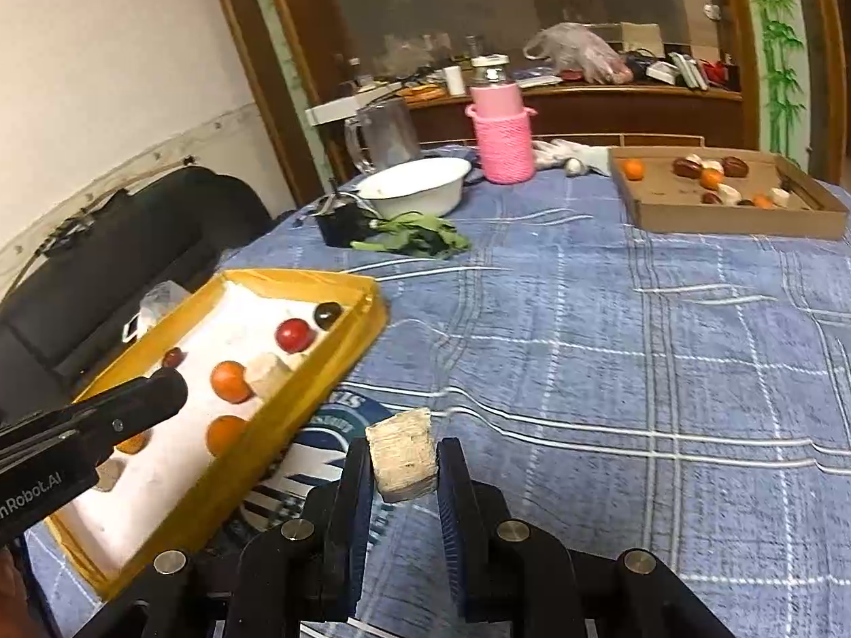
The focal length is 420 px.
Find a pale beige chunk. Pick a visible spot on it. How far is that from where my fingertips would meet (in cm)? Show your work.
Where the fingertips would meet: pixel (402, 458), depth ~ 12.9 cm
Pale beige chunk: pixel (403, 454), depth ~ 11.1 cm
Ahead = object depth - fingertip depth = 11.1 - 12.9 = -1.8 cm
Right of the fingertips ~ 0.0 cm
Down from the fingertips ~ -0.6 cm
Distance = sqrt(ahead**2 + right**2 + down**2) = sqrt((-1.8)**2 + 0.0**2 + (-0.6)**2) = 1.9 cm
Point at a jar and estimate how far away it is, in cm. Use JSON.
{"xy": [501, 137], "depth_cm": 49.9}
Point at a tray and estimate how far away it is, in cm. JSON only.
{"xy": [328, 364], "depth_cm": 29.7}
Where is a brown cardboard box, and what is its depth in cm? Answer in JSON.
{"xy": [736, 218], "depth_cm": 31.0}
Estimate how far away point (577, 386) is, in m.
0.249
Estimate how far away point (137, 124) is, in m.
1.095
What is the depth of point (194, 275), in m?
1.120
